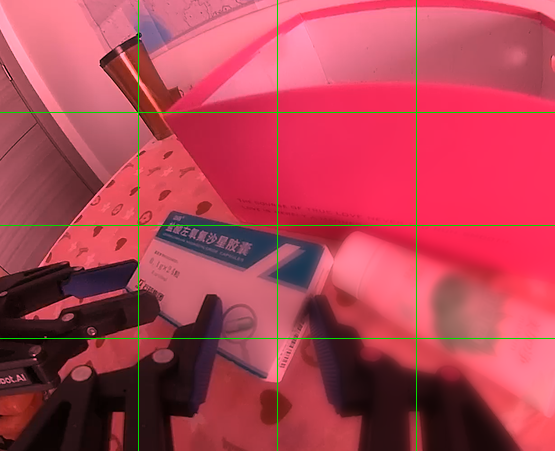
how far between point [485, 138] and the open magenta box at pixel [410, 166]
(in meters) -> about 0.04 metres
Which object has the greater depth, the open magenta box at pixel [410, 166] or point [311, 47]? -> point [311, 47]
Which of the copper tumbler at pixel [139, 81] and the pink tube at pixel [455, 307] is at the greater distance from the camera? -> the copper tumbler
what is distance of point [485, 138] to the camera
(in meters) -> about 0.07 metres
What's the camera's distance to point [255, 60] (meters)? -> about 0.21 metres
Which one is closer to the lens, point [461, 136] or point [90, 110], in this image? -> point [461, 136]
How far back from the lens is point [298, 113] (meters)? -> about 0.11 metres
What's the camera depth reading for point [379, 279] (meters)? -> about 0.12 metres
